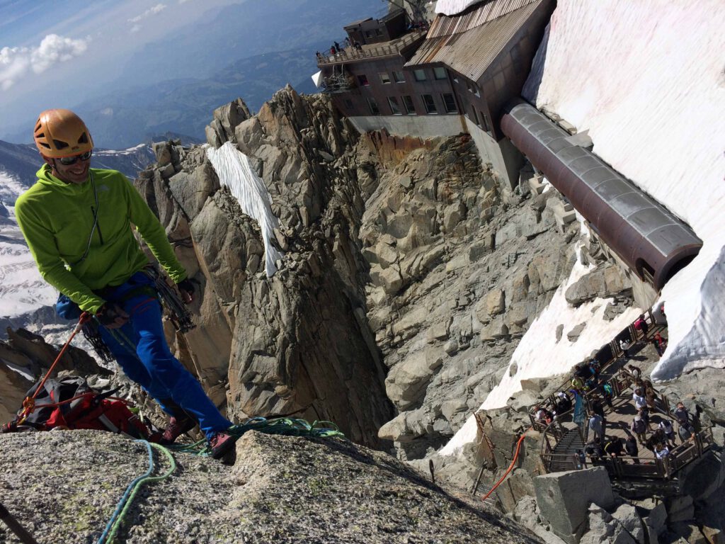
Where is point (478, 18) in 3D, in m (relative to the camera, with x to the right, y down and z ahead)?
(6.72, -14.73, 32.09)

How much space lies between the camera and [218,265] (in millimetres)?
41000

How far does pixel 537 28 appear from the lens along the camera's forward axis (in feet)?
94.3

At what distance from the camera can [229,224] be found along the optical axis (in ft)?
135

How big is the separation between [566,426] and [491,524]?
852 cm

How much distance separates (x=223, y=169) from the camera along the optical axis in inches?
1686

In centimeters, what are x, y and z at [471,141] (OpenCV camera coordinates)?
(680, -818, 3462)

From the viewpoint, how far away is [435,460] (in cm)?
2336

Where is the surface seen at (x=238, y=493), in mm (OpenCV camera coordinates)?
(-1436, 2558, 6395)

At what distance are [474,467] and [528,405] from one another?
109 inches

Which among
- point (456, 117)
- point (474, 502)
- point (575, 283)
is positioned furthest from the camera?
point (456, 117)

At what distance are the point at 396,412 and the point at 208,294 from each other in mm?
16440

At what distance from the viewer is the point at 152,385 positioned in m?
7.80

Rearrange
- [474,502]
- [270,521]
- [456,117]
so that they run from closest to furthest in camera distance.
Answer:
[270,521] < [474,502] < [456,117]

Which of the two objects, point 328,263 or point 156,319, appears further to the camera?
point 328,263

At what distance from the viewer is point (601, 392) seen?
633 inches

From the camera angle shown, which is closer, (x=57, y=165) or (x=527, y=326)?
(x=57, y=165)

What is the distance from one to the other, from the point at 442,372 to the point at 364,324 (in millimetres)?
9627

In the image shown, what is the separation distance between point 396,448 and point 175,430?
84.3 feet

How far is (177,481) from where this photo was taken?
6.43 metres

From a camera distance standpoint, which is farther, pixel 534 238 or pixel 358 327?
pixel 358 327

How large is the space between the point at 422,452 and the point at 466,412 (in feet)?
13.5

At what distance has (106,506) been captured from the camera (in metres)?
5.52
